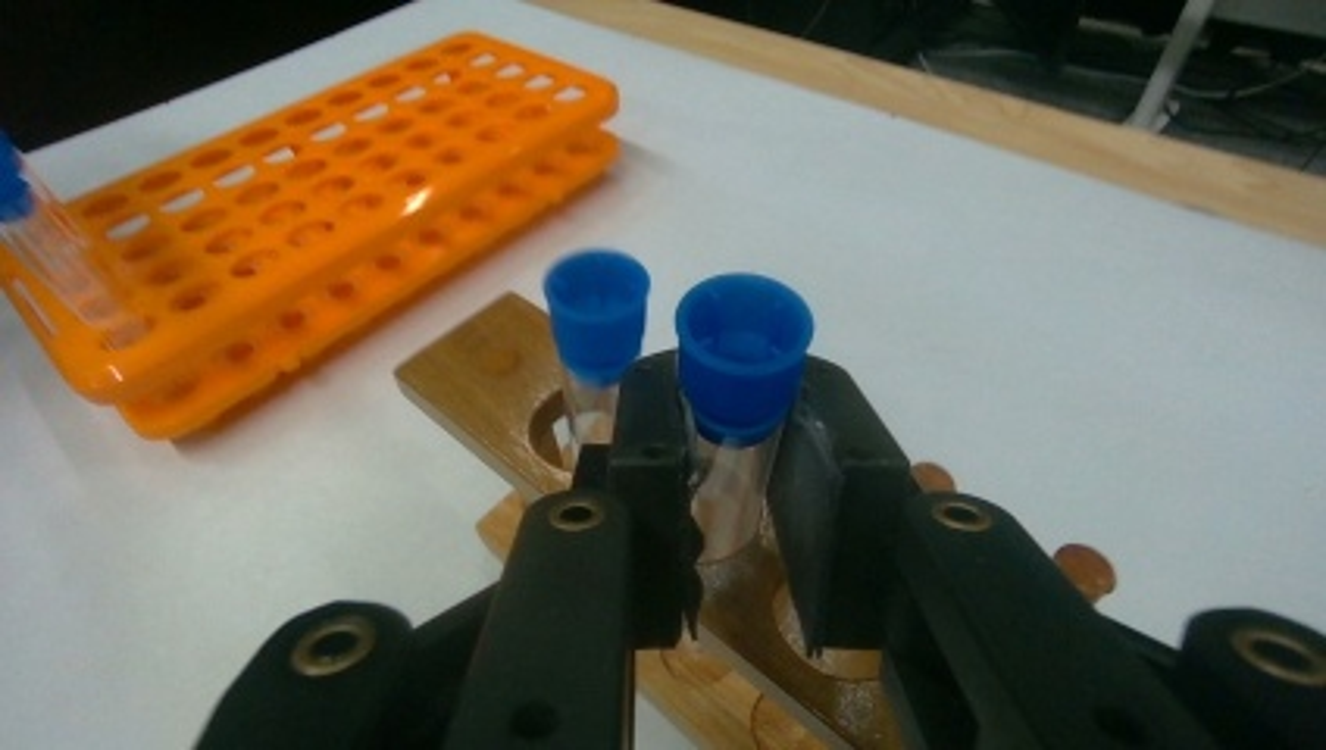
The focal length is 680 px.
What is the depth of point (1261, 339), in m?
0.250
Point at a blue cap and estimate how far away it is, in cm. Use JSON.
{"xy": [742, 317], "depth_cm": 7.1}
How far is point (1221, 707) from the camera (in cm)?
5.1
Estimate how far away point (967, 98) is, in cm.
42.5
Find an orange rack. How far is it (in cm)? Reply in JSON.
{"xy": [289, 226], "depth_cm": 26.0}
